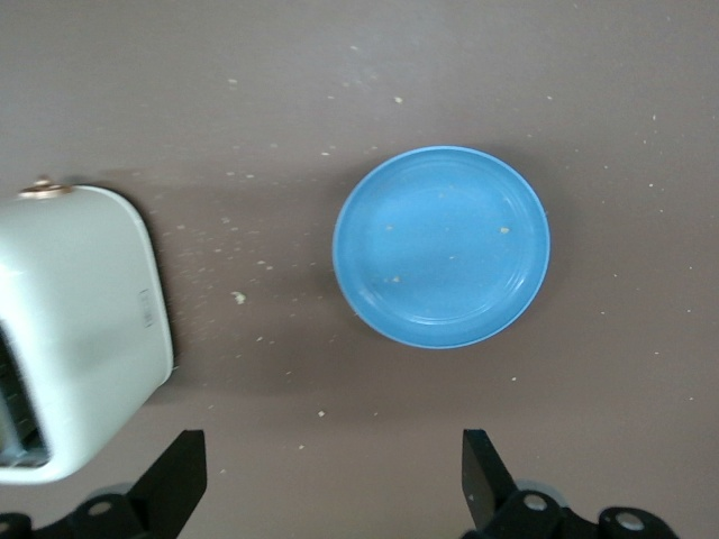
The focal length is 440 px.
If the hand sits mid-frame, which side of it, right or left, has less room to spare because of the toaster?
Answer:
left
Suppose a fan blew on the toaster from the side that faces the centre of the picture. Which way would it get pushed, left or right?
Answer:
left
